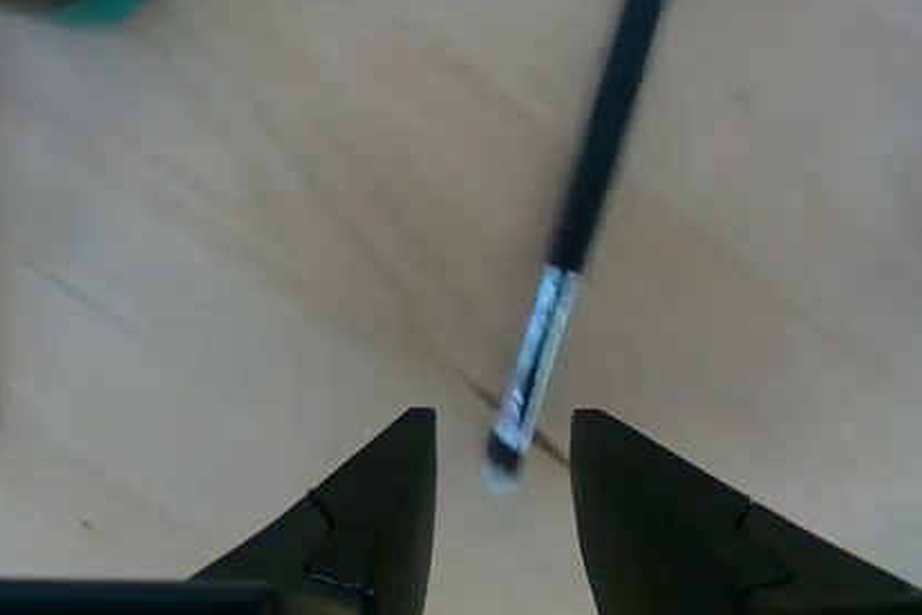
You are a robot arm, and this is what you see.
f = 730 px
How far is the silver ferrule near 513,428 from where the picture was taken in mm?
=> Around 124 millimeters.
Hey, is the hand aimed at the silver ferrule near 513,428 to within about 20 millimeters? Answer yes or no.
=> Yes.
